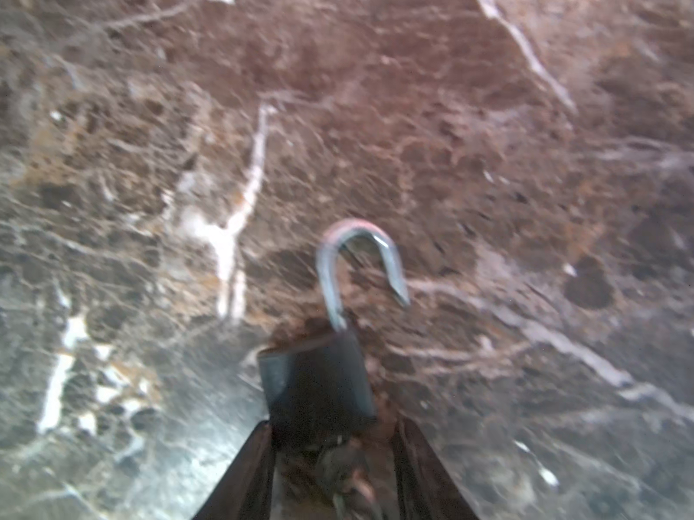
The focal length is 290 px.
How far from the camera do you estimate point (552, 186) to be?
10.4 cm

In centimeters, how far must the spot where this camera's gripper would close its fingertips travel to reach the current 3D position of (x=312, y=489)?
1.9

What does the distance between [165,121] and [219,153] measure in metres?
0.022

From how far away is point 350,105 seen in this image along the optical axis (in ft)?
0.338

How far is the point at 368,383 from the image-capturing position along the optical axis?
0.093 meters

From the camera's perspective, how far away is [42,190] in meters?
0.098

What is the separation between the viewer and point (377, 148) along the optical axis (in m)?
0.102

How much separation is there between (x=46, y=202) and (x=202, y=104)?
0.063m

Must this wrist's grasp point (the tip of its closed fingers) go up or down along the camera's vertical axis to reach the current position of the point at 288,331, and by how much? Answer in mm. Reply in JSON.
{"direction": "up", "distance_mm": 31}

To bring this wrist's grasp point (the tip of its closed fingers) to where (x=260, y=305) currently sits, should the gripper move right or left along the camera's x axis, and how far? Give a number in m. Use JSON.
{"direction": "left", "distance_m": 0.024}

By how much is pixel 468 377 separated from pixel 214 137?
116mm

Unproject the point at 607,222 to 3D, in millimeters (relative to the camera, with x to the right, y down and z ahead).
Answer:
(88, -12, 104)

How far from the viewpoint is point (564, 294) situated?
102mm

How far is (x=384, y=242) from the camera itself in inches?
3.95

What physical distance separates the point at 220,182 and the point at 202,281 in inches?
1.28

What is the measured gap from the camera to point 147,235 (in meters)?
0.098

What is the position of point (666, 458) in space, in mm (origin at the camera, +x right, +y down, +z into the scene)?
(106, 61, 99)

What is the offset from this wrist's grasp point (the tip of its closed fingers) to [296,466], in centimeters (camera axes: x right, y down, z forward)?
(-1.2, 1.1, 0.2)

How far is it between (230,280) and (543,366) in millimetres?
109

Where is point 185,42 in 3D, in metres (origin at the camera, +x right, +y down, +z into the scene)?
(-0.057, -0.072, 0.102)

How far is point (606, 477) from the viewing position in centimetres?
9.8

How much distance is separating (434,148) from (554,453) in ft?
0.341
